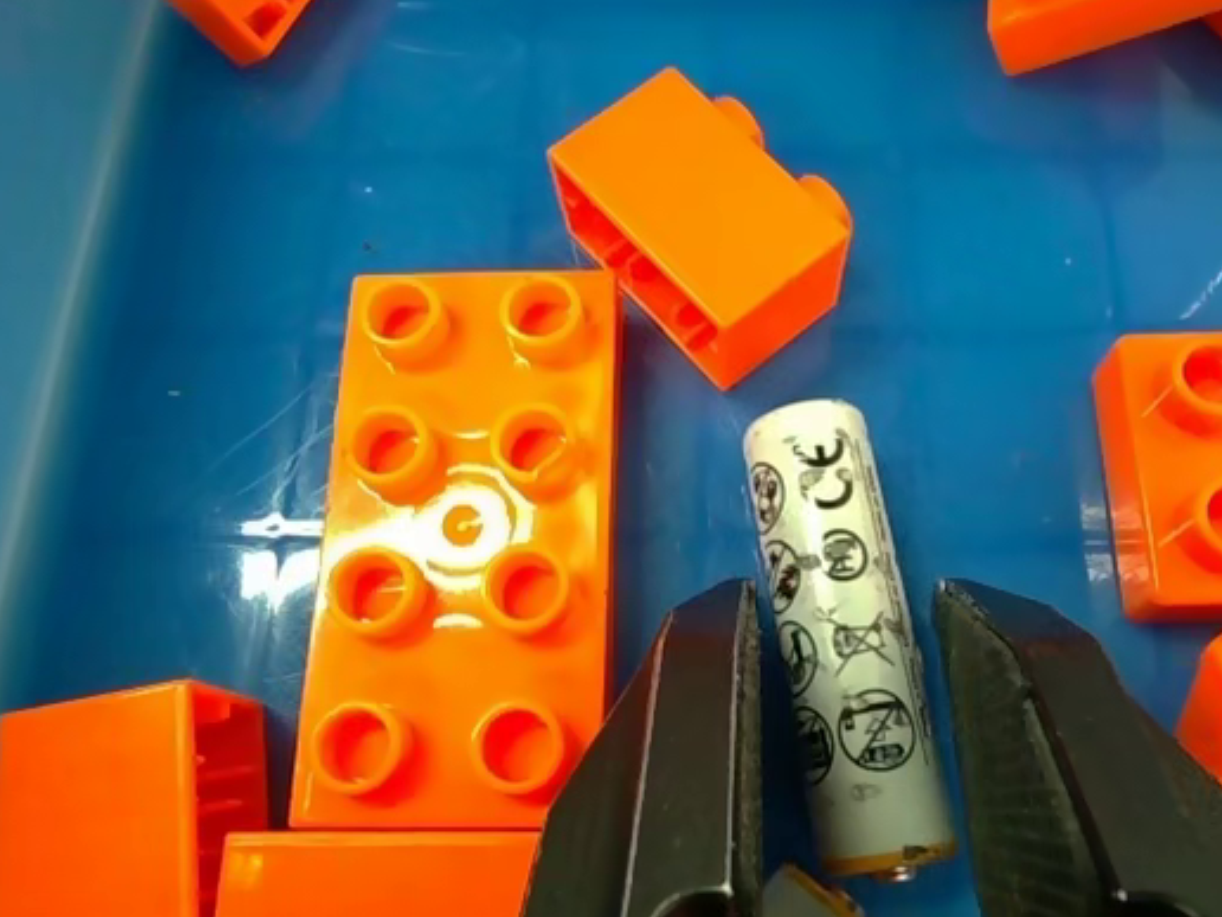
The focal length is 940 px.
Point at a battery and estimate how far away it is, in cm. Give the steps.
Position in the image: (841, 636)
Endpoints: (783, 653), (913, 628)
Span in pixels = √((913 - 783)² + (653 - 628)²) = 132 px
Actual span ≈ 1.4 cm
Depth = focal length × actual span / span in pixels = 940 × 1.4 / 132 = 10.0 cm
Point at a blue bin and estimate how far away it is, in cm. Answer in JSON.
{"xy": [103, 268], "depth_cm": 11.9}
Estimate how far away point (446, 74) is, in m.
0.129
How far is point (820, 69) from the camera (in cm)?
12.7
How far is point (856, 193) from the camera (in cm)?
12.3
